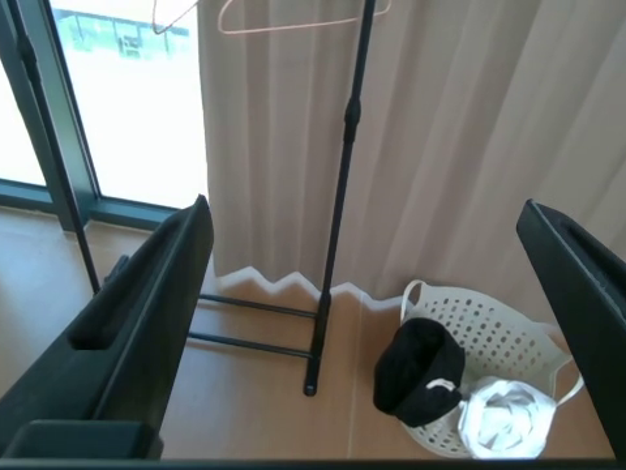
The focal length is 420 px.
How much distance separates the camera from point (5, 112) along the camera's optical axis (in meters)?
1.586

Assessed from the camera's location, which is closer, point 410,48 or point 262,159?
point 410,48

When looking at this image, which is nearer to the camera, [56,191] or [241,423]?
[241,423]

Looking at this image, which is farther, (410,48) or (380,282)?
(380,282)

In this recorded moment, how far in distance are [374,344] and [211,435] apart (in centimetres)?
59.6

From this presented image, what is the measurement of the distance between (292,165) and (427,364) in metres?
0.677

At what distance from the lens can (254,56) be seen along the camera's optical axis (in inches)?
42.74

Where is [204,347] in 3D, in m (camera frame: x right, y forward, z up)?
(-0.354, 1.403, -0.367)

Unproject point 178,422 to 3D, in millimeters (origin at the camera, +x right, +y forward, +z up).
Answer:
(-383, 1222, -531)

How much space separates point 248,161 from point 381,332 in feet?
2.456

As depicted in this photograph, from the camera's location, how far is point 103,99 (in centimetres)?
152.2

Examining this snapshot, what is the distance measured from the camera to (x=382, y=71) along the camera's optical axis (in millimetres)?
1057

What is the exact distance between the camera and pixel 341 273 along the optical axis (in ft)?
5.161

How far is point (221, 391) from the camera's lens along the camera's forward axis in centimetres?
130.1

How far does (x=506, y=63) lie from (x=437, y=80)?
0.161 metres

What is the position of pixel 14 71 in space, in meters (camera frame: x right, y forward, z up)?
(-0.894, 1.304, 0.492)

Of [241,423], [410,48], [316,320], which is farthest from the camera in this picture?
[316,320]

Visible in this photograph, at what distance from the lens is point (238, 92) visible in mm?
1169

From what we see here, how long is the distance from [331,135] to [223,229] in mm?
518

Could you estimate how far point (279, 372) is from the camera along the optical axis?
1.361m

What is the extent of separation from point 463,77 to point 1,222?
179.6cm

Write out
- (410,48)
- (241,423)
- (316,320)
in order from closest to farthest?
1. (410,48)
2. (241,423)
3. (316,320)

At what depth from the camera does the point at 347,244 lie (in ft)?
4.859
